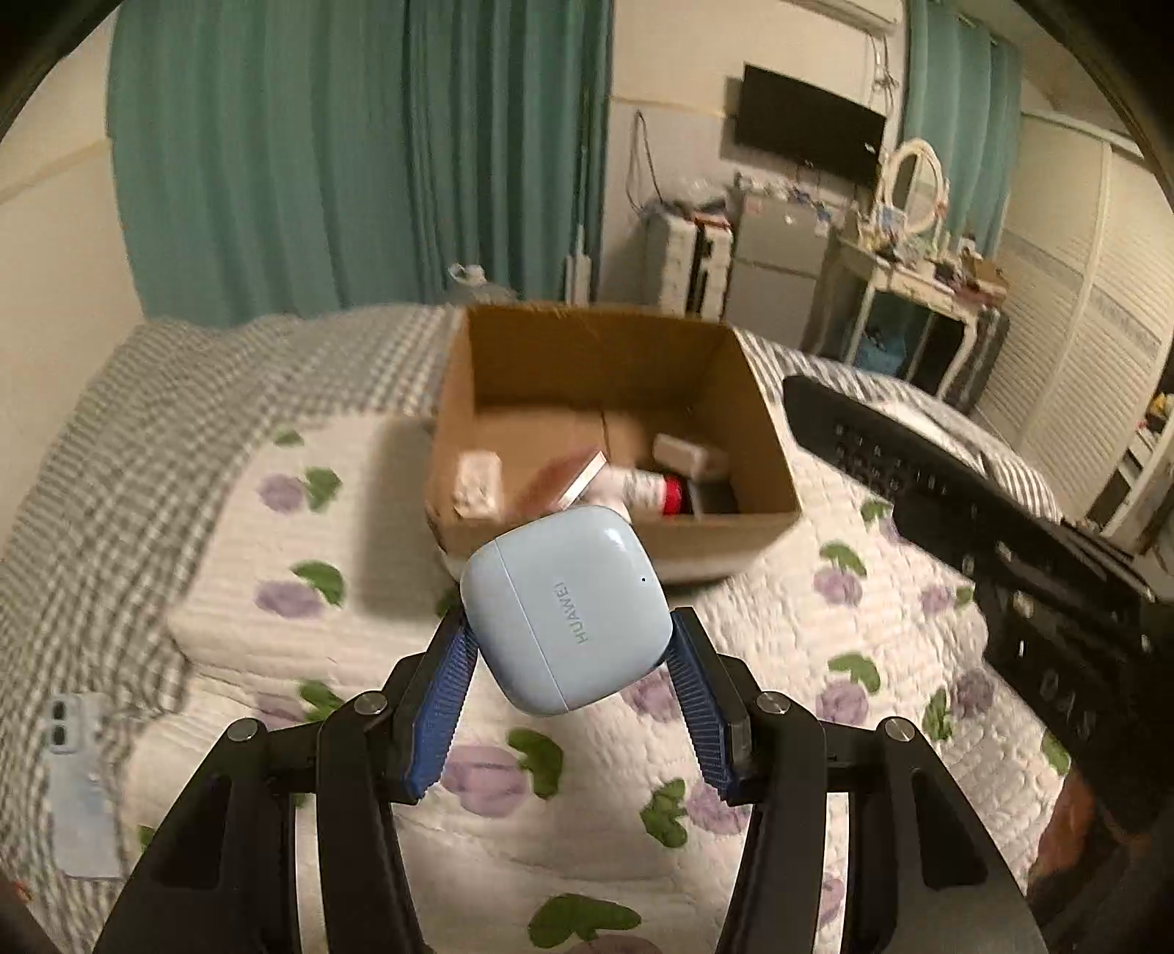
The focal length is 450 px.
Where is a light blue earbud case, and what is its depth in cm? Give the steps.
Pixel: (566, 605)
Opposite edges: (480, 651), (653, 568)
Size in the image = √((653 - 480)² + (651 - 568)²) = 192 px
Actual size ≈ 4.5 cm
Depth = focal length × actual size / size in the image = 450 × 4.5 / 192 = 10.5 cm
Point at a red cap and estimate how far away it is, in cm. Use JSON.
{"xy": [673, 495], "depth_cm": 32.8}
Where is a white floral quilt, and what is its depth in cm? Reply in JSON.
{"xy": [807, 639], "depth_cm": 28.6}
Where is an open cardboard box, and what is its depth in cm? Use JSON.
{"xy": [762, 440], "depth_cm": 29.5}
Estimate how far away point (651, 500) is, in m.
0.325
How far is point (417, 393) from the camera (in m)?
0.414
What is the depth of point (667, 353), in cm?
36.4
